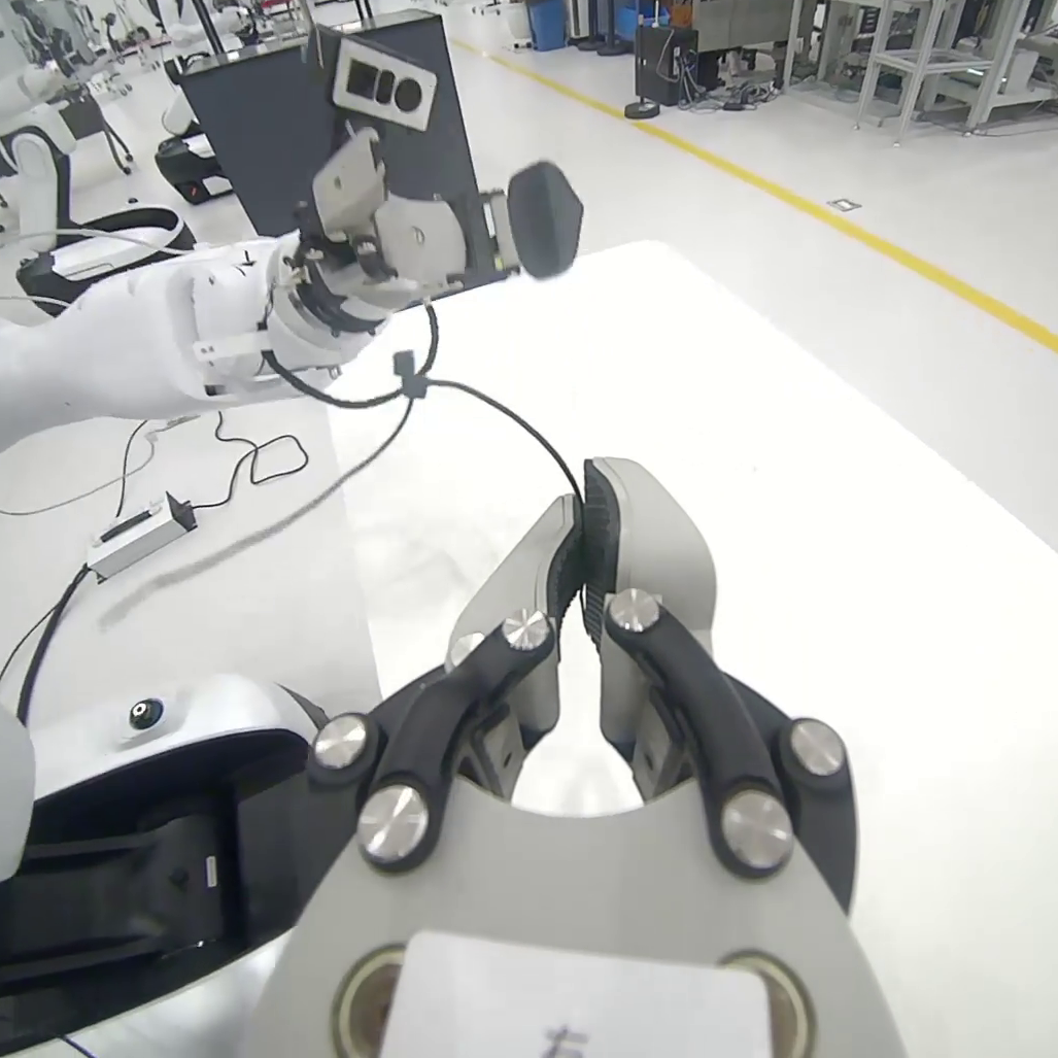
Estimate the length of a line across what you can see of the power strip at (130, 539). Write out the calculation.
Physical size ~ 36.3 cm
Edges: (85, 566), (191, 504)
Apparent size = sqrt((191 - 85)**2 + (566 - 504)**2) = 123 px
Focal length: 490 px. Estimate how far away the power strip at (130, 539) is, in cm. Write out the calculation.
Depth = focal length * physical size / apparent size = 490 * 36.3 / 123 = 144.6 cm
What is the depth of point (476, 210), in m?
0.272
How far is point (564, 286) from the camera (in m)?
0.803
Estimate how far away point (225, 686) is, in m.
0.757
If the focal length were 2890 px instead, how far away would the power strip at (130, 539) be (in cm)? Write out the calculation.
Depth = focal length * physical size / apparent size = 2890 * 36.3 / 123 = 852.9 cm
